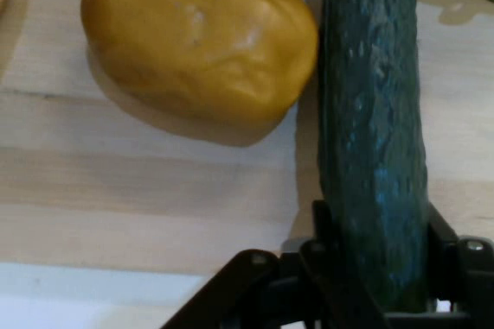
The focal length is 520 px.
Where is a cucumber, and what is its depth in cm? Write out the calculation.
Location: (372, 148)
Edges: (319, 124), (420, 120)
Size in the image = sqrt((420 - 319)^2 + (124 - 120)^2) = 101 px
True size ≈ 3.2 cm
Distance = focal length * true size / size in the image = 520 * 3.2 / 101 = 16.5 cm
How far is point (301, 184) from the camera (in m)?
0.219
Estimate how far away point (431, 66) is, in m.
0.232
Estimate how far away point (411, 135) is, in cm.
15.7
